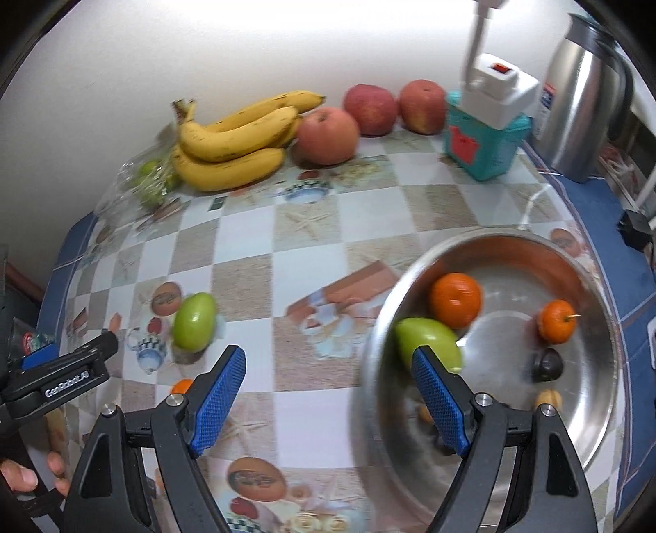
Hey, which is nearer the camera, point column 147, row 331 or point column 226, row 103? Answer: Point column 147, row 331
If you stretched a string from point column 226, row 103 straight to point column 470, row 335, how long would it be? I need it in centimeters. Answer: 44.4 centimeters
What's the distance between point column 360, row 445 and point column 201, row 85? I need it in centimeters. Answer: 49.6 centimeters
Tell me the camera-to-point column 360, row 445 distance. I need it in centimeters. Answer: 15.1 centimeters
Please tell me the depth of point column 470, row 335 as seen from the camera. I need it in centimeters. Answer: 17.0 centimeters
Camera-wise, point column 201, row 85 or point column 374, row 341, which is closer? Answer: Point column 374, row 341
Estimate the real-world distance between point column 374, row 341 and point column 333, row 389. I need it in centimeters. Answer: 5.3 centimeters
